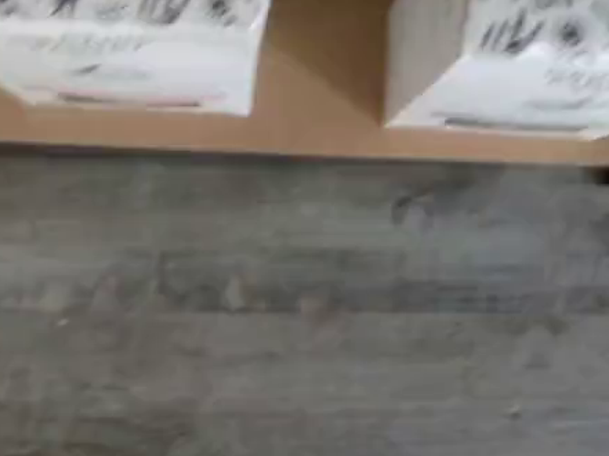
In the actual world, the point at (256, 13) is how far from the point at (8, 184)? 294 mm
camera to the point at (519, 394) distance pls 538 mm
Which is closer to where the photo was taken from, the point at (441, 246) or the point at (508, 72)? the point at (508, 72)
how far away is the point at (192, 296) from the camera in this shot 523 mm
What distance separates the point at (290, 71) from the camera? 464 mm
Between the point at (256, 13) and the point at (8, 184), which is nearer the lens? the point at (256, 13)
